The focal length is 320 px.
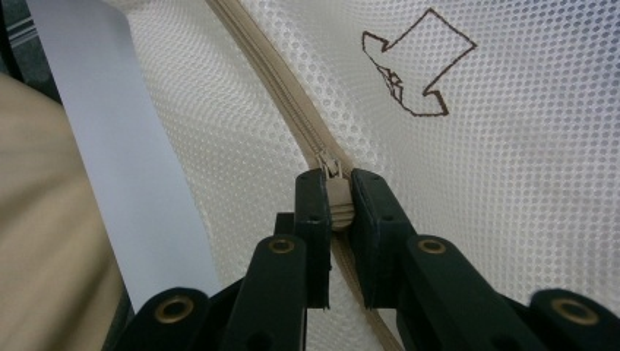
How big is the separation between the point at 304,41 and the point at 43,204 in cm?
22.0

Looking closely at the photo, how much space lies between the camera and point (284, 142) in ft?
0.32

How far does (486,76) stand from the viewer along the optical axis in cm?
16.2

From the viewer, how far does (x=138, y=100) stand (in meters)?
0.20

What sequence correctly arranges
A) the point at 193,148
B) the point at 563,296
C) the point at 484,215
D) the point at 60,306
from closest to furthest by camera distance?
the point at 563,296, the point at 193,148, the point at 484,215, the point at 60,306

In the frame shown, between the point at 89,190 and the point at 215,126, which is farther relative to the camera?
the point at 89,190

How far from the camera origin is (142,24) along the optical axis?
0.16 meters

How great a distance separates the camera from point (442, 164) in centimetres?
15.9

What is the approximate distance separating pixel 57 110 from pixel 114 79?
9.2cm

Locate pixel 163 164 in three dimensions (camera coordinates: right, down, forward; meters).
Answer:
(-0.089, -0.006, 0.192)

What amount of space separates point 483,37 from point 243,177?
5.80 inches

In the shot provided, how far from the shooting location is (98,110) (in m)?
0.20

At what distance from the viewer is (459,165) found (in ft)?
0.52

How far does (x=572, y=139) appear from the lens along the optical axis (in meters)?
0.15

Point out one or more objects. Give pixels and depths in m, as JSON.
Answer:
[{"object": "drawing", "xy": [414, 66], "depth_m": 0.172}]

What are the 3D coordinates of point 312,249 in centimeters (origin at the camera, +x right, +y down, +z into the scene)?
(0.1, 1.7, 7.4)

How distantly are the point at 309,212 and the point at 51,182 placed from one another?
232 mm

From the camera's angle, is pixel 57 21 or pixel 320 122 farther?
pixel 57 21
